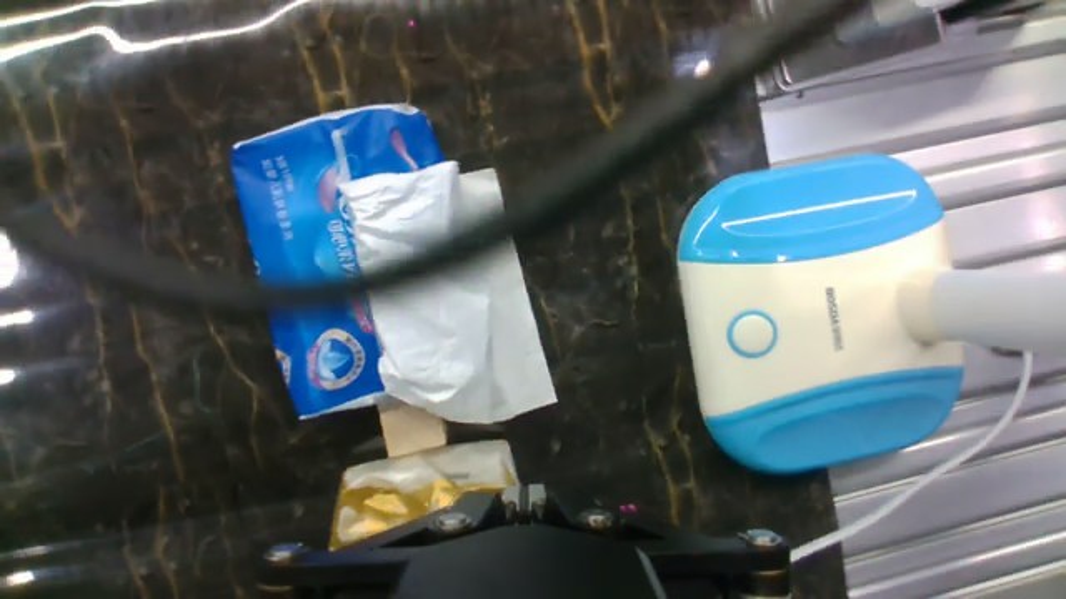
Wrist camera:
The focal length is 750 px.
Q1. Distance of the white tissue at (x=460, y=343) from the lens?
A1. 14.9 in

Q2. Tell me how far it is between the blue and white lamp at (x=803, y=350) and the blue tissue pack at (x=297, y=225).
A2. 10.9 in

